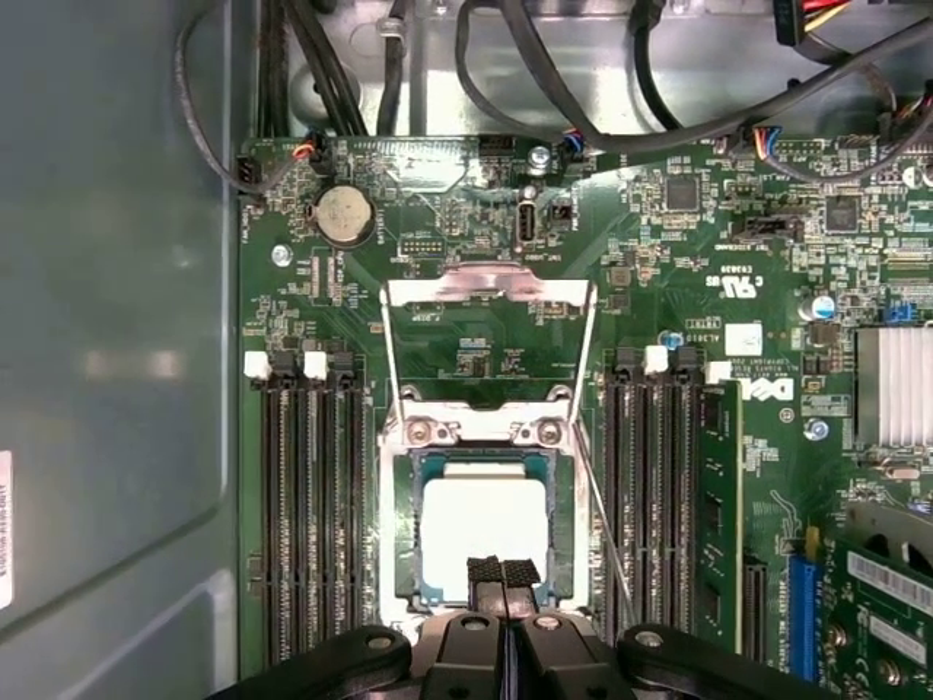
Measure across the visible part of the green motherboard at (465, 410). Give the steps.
Real size ~ 22.6 cm
Endpoints: (241, 405), (869, 420)
Size in pixels = sqrt((869 - 241)**2 + (420 - 405)**2) = 628 px
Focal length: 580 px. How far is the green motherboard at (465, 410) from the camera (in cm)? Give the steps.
Distance from the camera = focal length * real size / size in pixels = 580 * 22.6 / 628 = 20.9 cm
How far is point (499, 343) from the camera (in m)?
0.211
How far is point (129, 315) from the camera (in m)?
0.151
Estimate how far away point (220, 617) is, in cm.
20.8
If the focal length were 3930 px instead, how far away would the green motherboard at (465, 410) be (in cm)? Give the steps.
Distance from the camera = focal length * real size / size in pixels = 3930 * 22.6 / 628 = 141.4 cm
